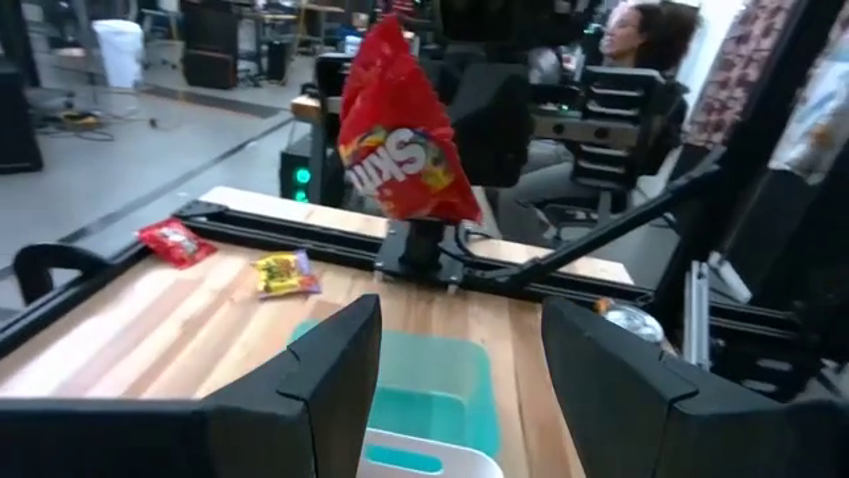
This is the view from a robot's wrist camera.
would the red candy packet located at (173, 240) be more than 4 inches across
No.
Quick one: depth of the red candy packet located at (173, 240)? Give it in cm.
58.7 centimetres.
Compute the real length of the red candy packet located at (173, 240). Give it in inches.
3.3 inches.
